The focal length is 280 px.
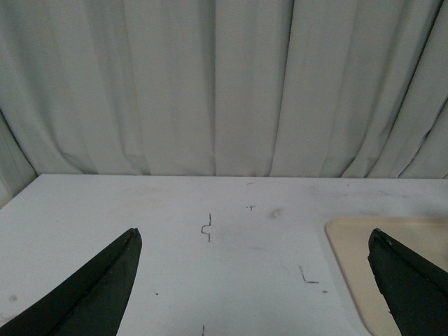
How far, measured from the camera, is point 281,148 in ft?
1.845

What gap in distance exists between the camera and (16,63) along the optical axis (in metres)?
0.468

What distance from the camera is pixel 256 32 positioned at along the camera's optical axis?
438mm

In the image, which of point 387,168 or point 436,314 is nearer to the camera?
point 436,314

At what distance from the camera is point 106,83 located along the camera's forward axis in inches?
19.12

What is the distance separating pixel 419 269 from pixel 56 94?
58.9 cm

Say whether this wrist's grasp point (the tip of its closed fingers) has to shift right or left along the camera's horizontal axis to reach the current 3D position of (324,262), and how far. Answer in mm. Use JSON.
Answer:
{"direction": "right", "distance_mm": 141}

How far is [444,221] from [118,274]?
0.590 meters

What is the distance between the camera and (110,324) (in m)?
0.080

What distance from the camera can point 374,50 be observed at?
463mm

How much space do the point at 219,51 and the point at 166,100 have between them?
12.7cm

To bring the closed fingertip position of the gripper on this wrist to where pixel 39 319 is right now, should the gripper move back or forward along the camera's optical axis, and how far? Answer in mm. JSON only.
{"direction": "back", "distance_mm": 41}

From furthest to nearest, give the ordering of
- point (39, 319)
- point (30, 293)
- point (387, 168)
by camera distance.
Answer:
point (387, 168) → point (30, 293) → point (39, 319)

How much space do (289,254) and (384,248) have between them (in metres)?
0.358

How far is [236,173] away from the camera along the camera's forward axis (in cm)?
61.3

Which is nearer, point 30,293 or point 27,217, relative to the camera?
point 30,293

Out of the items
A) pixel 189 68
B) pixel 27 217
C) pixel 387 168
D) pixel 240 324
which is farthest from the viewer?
pixel 387 168

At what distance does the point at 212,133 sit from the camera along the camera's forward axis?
1.810 ft

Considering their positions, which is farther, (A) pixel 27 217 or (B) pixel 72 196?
(B) pixel 72 196

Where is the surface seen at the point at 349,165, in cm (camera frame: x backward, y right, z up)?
(-60.2, 27.2, 1.4)

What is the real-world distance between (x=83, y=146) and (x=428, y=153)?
0.712 meters

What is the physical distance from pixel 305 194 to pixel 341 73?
0.236m

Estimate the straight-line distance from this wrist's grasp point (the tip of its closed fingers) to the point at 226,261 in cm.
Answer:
33.7

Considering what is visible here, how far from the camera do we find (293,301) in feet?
1.187

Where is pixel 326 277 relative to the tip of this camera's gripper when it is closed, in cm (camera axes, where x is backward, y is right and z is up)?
(-29.2, 13.6, -12.7)

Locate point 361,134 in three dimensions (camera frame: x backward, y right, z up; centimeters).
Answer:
(-55.3, 27.6, 7.6)

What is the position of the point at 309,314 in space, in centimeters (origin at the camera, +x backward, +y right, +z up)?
(-34.6, 10.7, -17.7)
